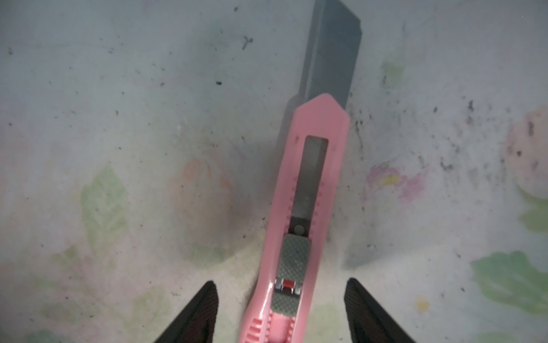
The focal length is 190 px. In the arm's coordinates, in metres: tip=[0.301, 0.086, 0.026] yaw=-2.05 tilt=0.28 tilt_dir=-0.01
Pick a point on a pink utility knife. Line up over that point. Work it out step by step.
Pink utility knife: at (278, 309)
Going straight down, the gripper lands at: (277, 282)
Error right in the image ≈ 0.000 m
Error up in the image ≈ -0.013 m
Image right, in the arm's axes = (cos(yaw), sin(yaw)) = (cos(-2.05), sin(-2.05)) = (-0.461, -0.887)
Image up, in the arm's axes = (-sin(yaw), cos(yaw)) = (0.887, -0.461)
Move = error right * image right + error up * image up = 0.000 * (-0.461, -0.887) + (-0.013) * (0.887, -0.461) = (-0.012, 0.006) m
Goal = tip + move = (0.301, 0.086) + (-0.012, 0.006) = (0.289, 0.092) m
Length of the move = sqrt((-0.012)^2 + 0.006^2) = 0.013 m
Already lined up (within 0.02 m)? 0.013 < 0.02, so yes
